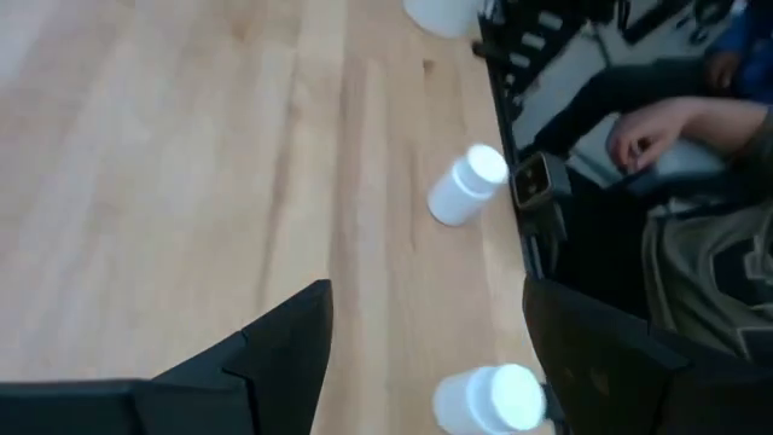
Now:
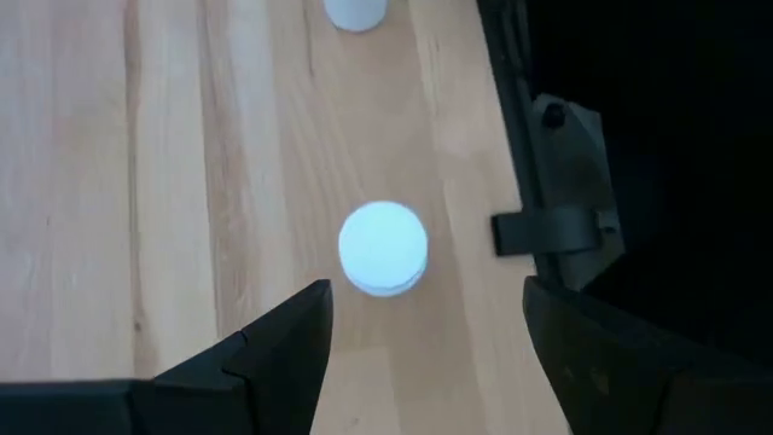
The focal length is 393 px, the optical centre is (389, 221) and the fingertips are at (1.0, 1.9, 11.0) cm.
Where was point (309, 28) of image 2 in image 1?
[414, 211]
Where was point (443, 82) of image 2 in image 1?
[499, 277]
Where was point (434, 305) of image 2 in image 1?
out of view
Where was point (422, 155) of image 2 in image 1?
[483, 326]
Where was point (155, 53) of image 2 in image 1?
[297, 193]
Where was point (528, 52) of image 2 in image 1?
[553, 271]
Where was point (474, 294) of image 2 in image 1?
out of view
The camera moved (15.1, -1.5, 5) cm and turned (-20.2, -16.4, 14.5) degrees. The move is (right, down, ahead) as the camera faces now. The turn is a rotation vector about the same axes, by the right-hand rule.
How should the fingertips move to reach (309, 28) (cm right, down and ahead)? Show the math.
Match in image 1: (414, 211)
Lens distortion: small
Without the rotation = (414, 211) rotated by (20.2, 16.4, -14.5) degrees = (516, 37)
Disparity in x = 516 - 309 = 207 px
Pixels from centre = 516 - 389 = 127 px
Depth = (focal length * move right - pixels from centre * move ahead) / disparity = (393 * 15.1 - 127 * 5) / 207 = (5934.3 - 635) / 207 = 5299.3 / 207 = 25.6 cm
Right of the camera ~ -5.3 cm
Down from the camera ~ -12.7 cm
Offset = (right, down, depth) - fingertips = (-5.3, -12.7, 25.6) - (1.0, 1.9, 11.0) = (-6.3, -14.6, 14.6) cm
If I closed now, would that point be between the fingertips? no
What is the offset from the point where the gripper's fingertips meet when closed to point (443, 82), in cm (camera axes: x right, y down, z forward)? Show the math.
Match in image 1: (499, 277)
Lens distortion: small
Without the rotation = (499, 277) rotated by (20.2, 16.4, -14.5) degrees = (634, 84)
Disparity in x = 634 - 443 = 191 px
Pixels from centre = 634 - 389 = 245 px
Depth = (focal length * move right - pixels from centre * move ahead) / disparity = (393 * 15.1 - 245 * 5) / 191 = (5934.3 - 1225) / 191 = 4709.3 / 191 = 24.7 cm
Right of the camera = (x - centre x) * depth / focal length = (443 - 389) * 24.7 / 393 = 3.4 cm
Down from the camera = (y - centre y) * depth / focal length = (82 - 221) * 24.7 / 393 = -8.7 cm
Offset = (right, down, depth) - fingertips = (3.4, -8.7, 24.7) - (1.0, 1.9, 11.0) = (2.4, -10.6, 13.7) cm
If I closed now, would that point be between the fingertips? no
